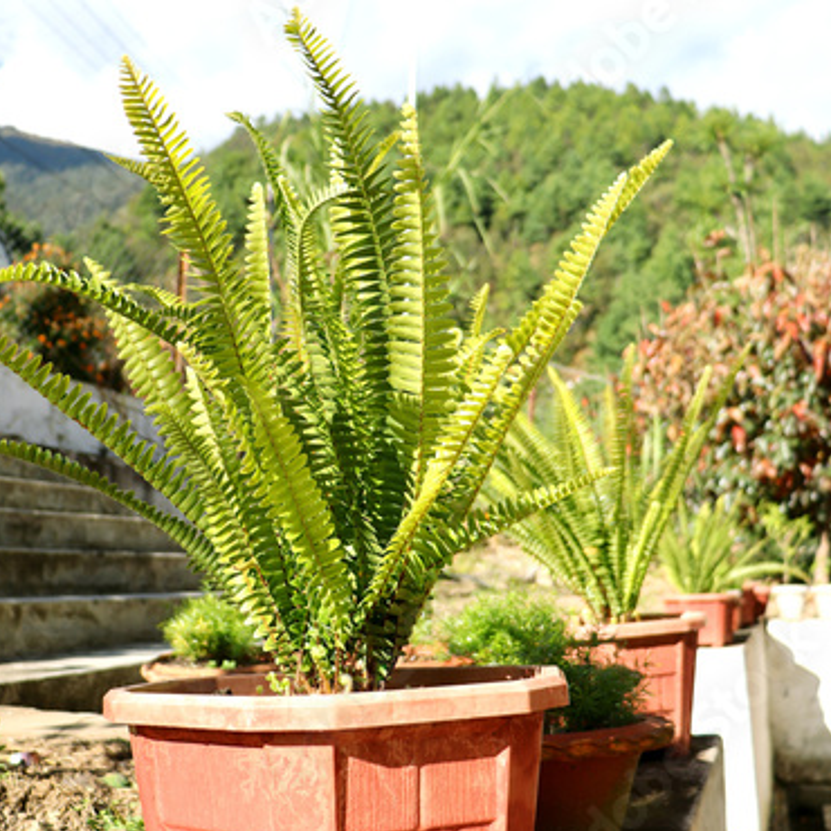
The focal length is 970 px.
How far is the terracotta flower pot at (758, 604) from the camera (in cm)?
504.7
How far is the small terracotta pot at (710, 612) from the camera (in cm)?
355.7
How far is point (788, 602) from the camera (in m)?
5.422
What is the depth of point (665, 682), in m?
2.332
